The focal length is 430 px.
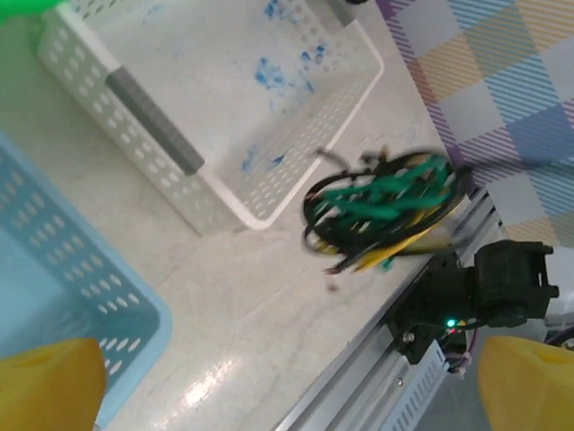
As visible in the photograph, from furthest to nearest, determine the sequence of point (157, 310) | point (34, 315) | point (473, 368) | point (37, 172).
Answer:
point (473, 368)
point (34, 315)
point (157, 310)
point (37, 172)

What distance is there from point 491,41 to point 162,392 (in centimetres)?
69.8

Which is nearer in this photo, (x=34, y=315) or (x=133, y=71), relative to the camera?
(x=34, y=315)

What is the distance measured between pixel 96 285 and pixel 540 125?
2.323 feet

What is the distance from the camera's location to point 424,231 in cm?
16.2

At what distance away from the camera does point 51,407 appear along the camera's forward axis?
7.7 centimetres

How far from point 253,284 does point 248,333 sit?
4.3cm

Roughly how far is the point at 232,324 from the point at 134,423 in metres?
0.104

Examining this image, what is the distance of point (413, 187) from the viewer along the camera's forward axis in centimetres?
15.8

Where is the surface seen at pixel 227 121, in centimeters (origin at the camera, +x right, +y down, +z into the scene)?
(-5.8, -9.2, 41.4)

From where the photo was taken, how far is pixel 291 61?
1.647ft

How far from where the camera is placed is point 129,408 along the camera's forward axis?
0.972 ft

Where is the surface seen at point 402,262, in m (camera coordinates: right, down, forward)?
(0.148, 0.061, 0.551)

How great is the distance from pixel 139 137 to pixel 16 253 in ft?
0.358

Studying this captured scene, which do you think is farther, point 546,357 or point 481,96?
point 481,96

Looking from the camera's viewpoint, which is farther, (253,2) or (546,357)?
(253,2)

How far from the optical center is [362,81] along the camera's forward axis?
1.575 ft

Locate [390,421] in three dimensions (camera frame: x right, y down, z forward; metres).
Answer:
(0.110, 0.220, 0.461)

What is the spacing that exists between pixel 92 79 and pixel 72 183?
0.246 feet

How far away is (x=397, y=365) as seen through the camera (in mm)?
490

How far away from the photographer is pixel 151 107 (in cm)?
26.9

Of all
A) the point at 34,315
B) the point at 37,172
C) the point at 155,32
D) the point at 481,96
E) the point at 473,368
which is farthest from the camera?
the point at 481,96

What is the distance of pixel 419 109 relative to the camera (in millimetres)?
693
